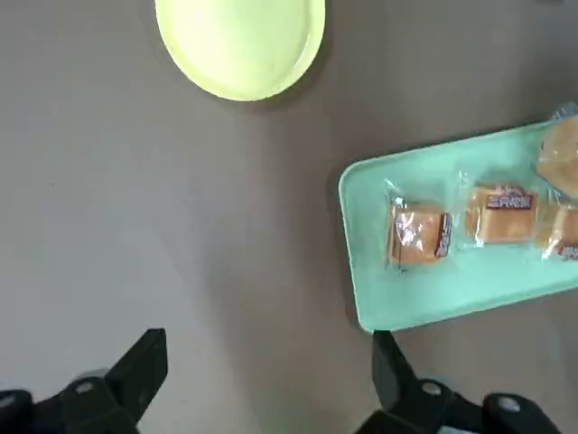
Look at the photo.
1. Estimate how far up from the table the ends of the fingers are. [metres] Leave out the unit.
0.321
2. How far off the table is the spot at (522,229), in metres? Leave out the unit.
0.049
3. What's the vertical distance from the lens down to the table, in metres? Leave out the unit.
0.456
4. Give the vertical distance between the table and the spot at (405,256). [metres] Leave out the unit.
0.048
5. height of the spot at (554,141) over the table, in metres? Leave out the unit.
0.043
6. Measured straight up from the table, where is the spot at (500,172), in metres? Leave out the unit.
0.000
